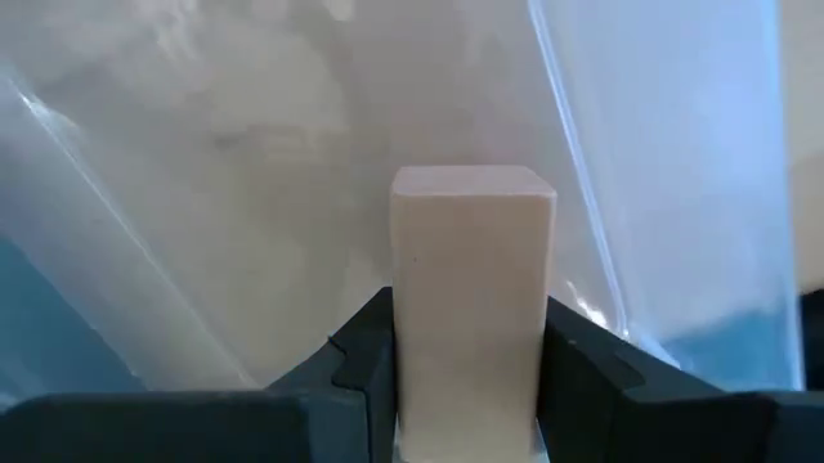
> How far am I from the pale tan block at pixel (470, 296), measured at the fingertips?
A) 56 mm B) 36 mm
B
